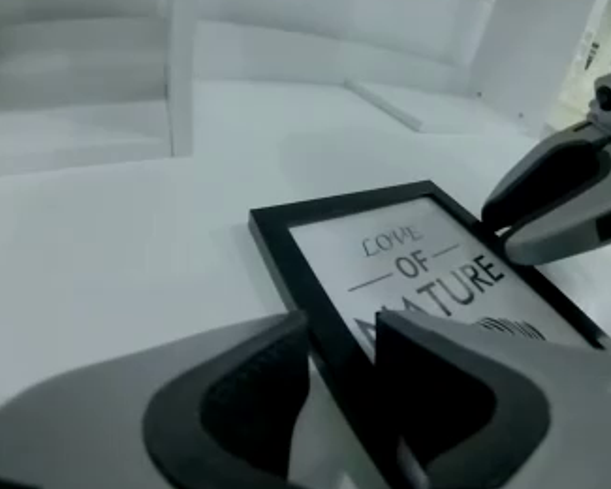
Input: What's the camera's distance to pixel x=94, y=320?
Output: Looks like 0.111m.
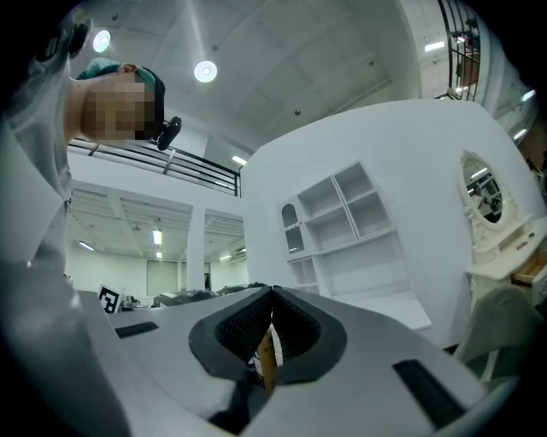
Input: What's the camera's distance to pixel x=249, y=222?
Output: Looks like 2.325m.
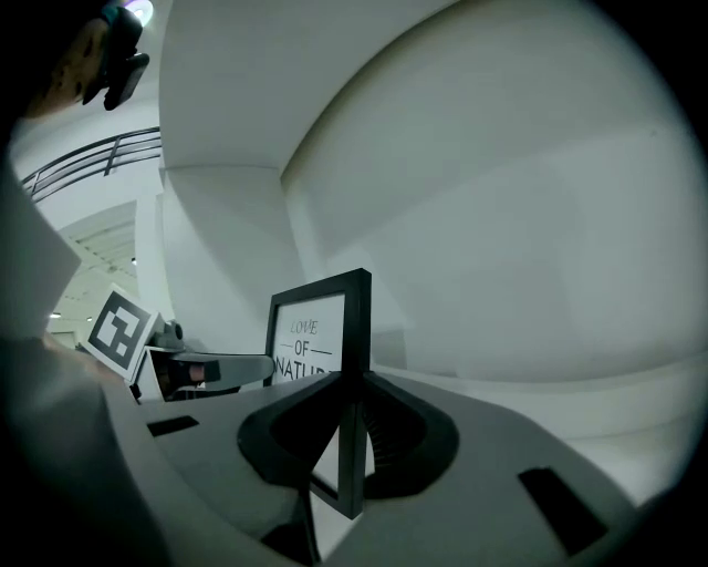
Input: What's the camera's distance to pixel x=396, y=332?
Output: Looks like 0.233m.
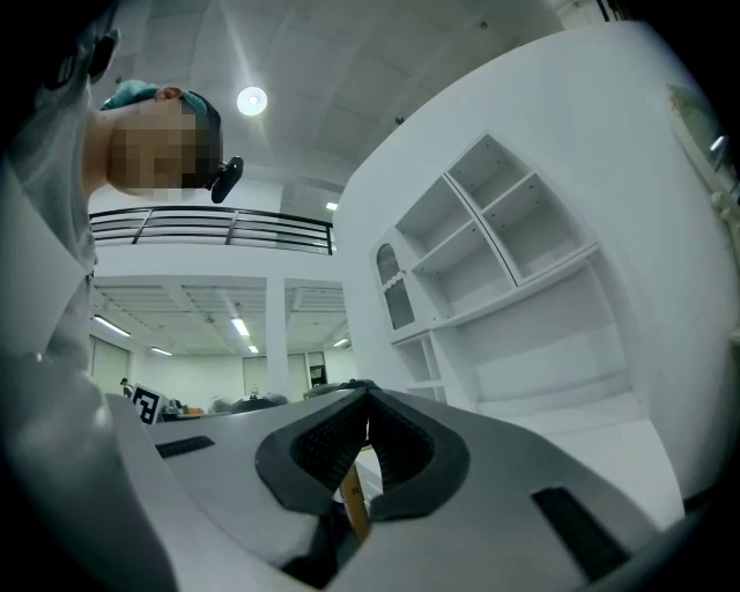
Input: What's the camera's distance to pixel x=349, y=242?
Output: Looks like 2.161m.
